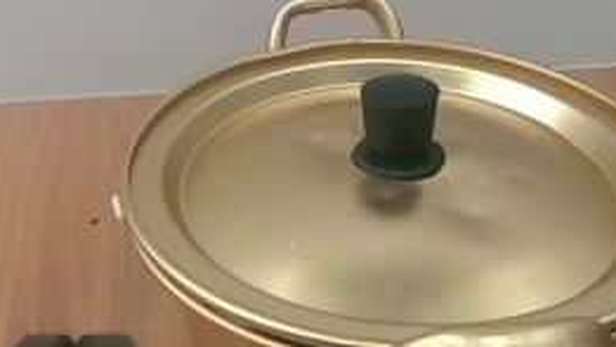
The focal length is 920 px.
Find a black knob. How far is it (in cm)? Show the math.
Location: (397, 147)
Opposite edges: (398, 74), (398, 180)
Apparent size = 180 - 74 = 106 px
True size ≈ 3.2 cm
Depth = focal length * true size / apparent size = 920 * 3.2 / 106 = 27.8 cm
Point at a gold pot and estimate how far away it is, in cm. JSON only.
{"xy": [411, 239], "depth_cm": 25.2}
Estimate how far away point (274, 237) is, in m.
0.261
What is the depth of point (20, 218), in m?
0.405
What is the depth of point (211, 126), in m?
0.324
